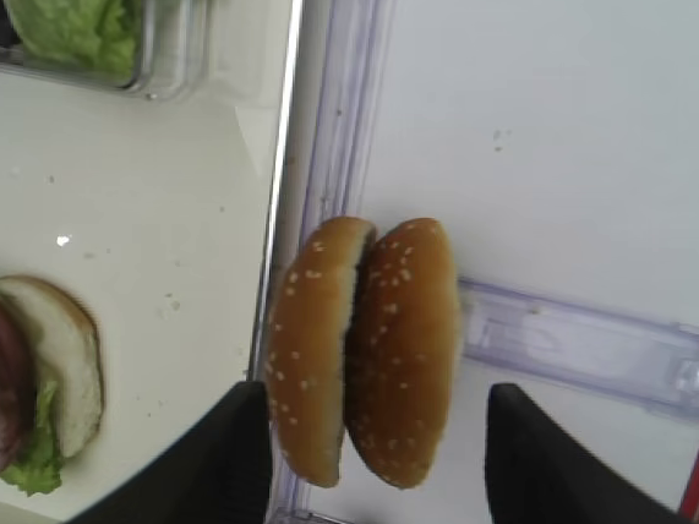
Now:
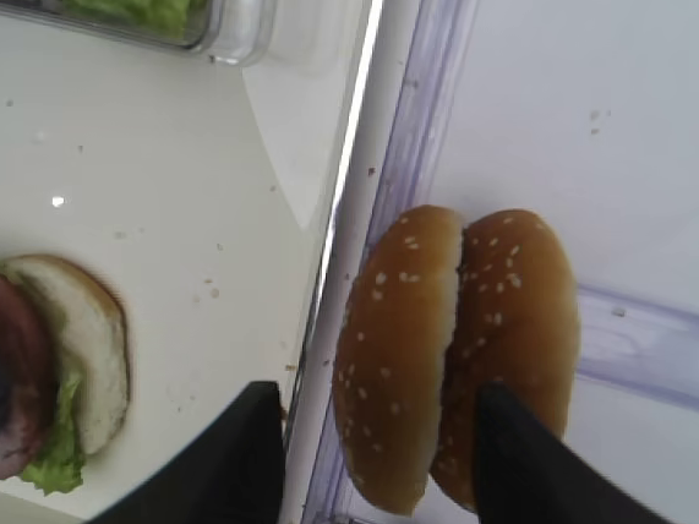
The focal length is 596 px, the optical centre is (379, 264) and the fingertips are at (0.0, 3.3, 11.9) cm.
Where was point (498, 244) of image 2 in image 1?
[398, 246]
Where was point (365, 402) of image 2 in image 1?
[282, 382]
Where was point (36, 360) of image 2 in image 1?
[15, 369]
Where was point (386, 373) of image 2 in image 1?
[296, 356]
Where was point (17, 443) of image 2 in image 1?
out of view
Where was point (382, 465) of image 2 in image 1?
[298, 437]
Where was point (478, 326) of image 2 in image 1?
[379, 315]
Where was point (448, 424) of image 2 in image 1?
[361, 402]
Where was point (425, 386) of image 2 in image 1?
[327, 364]
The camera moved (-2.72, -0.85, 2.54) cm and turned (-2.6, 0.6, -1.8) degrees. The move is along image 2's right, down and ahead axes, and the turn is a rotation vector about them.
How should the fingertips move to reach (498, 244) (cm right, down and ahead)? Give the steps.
In image 1: (398, 246)
Lens distortion: small
With the camera's turn undone = (398, 246) rotated by (2.6, -0.6, 1.8) degrees = (393, 219)
Parallax in x = 393 - 498 = -105 px
Pixels from centre = 393 - 379 = 14 px
Depth = (focal length * move right - pixels from centre * move ahead) / parallax = (596 * (-2.72) - 14 * 2.54) / (-105) = (-1621.12 - 35.56) / (-105) = -1656.68 / (-105) = 15.8 cm
Right of the camera = (x - centre x) * depth / focal length = (498 - 379) * 15.8 / 596 = 3.2 cm
Down from the camera = (y - centre y) * depth / focal length = (244 - 264) * 15.8 / 596 = -0.5 cm
From the fingertips = (right, down, depth) - fingertips = (3.2, -0.5, 15.8) - (0.0, 3.3, 11.9) = (3.2, -3.8, 3.9) cm
Between the fingers? no
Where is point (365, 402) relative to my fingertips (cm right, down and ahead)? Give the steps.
In image 1: (282, 382)
Lens distortion: small
With the camera's turn undone = (282, 382) rotated by (2.6, -0.6, 1.8) degrees = (273, 351)
Parallax in x = 273 - 365 = -92 px
Pixels from centre = 273 - 379 = -106 px
Depth = (focal length * move right - pixels from centre * move ahead) / parallax = (596 * (-2.72) - (-106) * 2.54) / (-92) = (-1621.12 - (-269.24)) / (-92) = -1351.88 / (-92) = 14.7 cm
Right of the camera = (x - centre x) * depth / focal length = (365 - 379) * 14.7 / 596 = -0.3 cm
Down from the camera = (y - centre y) * depth / focal length = (402 - 264) * 14.7 / 596 = 3.4 cm
From the fingertips = (right, down, depth) - fingertips = (-0.3, 3.4, 14.7) - (0.0, 3.3, 11.9) = (-0.3, 0.1, 2.8) cm
Between the fingers? no
